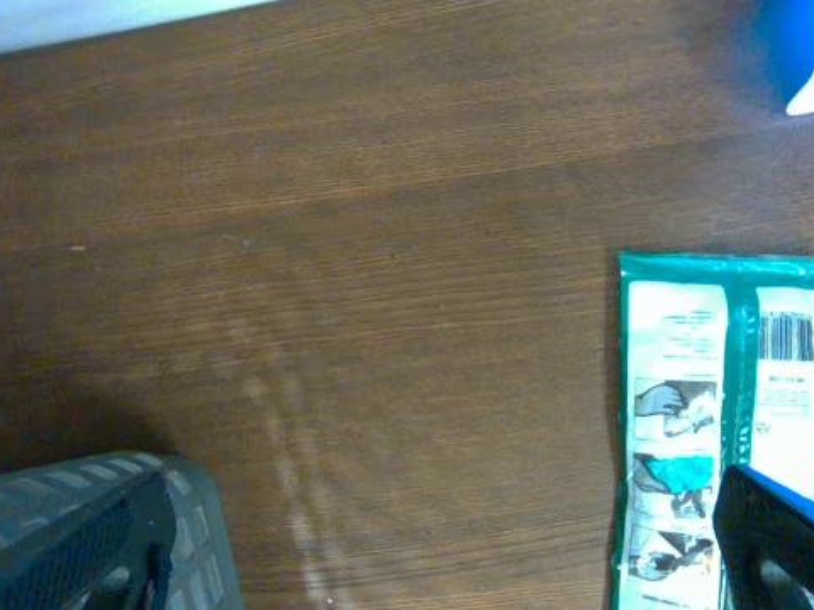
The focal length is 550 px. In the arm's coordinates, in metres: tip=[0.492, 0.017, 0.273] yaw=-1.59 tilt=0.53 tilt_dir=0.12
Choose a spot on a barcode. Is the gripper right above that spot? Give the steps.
Barcode: pixel (787, 332)
Going straight down, the gripper lands at: (478, 383)
Error right in the image: about 0.195 m
Error up in the image: about 0.036 m
Image right, in the arm's axes = (cos(yaw), sin(yaw)) = (cos(-1.59), sin(-1.59)) = (-0.019, -1.000)
Image up, in the arm's axes = (-sin(yaw), cos(yaw)) = (1.000, -0.019)
Move = error right * image right + error up * image up = 0.195 * (-0.019, -1.000) + 0.036 * (1.000, -0.019) = (0.032, -0.196) m
Goal = tip + move = (0.492, 0.017) + (0.032, -0.196) = (0.524, -0.179) m
Length of the move = sqrt(0.032^2 + (-0.196)^2) = 0.199 m
Lined up (within 0.02 m)? 0.199 >= 0.02, so no
